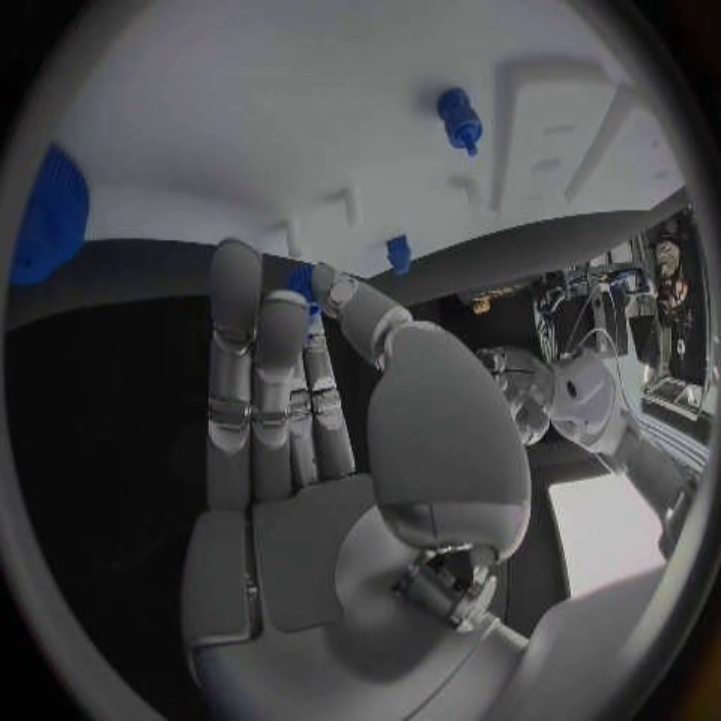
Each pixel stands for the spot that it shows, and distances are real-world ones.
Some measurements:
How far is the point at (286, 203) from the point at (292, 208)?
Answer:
0.2 in
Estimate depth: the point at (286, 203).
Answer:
3.7 in
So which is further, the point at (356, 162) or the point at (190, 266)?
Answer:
the point at (190, 266)
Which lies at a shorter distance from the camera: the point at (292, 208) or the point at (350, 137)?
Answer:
the point at (350, 137)
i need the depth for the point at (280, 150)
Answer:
2.4 in
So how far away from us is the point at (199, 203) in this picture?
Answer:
2.7 in
